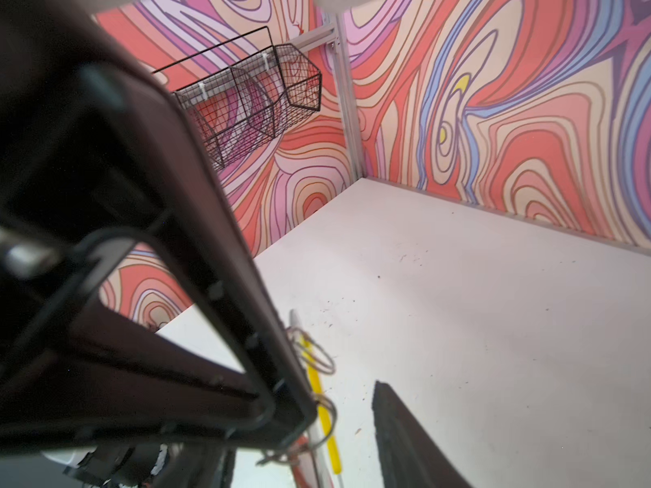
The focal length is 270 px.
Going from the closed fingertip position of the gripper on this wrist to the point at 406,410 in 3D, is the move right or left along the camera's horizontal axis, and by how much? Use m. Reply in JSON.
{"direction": "right", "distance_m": 0.032}

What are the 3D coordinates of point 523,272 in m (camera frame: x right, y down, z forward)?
(0.333, 0.046, 0.495)

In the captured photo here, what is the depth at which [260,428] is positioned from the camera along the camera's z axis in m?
0.066

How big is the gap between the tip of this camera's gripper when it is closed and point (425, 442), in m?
0.042

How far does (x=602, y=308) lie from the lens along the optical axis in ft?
1.387

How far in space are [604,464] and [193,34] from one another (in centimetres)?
82.5

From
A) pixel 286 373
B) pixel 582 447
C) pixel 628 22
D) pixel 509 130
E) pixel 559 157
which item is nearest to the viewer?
pixel 286 373

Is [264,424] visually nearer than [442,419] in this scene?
Yes

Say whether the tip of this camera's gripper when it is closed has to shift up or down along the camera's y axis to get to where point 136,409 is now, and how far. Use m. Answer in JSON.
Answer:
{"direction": "up", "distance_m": 0.018}

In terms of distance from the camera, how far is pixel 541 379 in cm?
37.3

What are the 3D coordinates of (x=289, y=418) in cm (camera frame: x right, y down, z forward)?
(-0.9, 4.1, 6.8)

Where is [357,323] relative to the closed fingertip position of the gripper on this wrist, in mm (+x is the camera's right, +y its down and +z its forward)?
(63, 83, 399)

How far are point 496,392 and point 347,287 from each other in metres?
0.277

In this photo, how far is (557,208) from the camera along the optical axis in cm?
56.1

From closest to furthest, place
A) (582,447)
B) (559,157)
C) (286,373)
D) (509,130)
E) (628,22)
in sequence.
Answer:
1. (286,373)
2. (582,447)
3. (628,22)
4. (559,157)
5. (509,130)

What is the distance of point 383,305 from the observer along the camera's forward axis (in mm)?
510

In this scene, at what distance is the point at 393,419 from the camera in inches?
2.98

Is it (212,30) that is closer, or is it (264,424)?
(264,424)

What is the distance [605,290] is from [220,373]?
57.4 centimetres

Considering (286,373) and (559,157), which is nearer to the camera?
(286,373)

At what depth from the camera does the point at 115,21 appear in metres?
0.430

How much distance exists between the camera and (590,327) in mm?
406

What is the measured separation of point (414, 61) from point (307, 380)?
709mm

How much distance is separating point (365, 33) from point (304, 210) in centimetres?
44.3

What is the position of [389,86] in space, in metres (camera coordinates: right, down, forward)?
(0.153, -0.365, 0.691)

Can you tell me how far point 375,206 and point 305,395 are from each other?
705 millimetres

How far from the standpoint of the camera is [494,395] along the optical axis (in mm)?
369
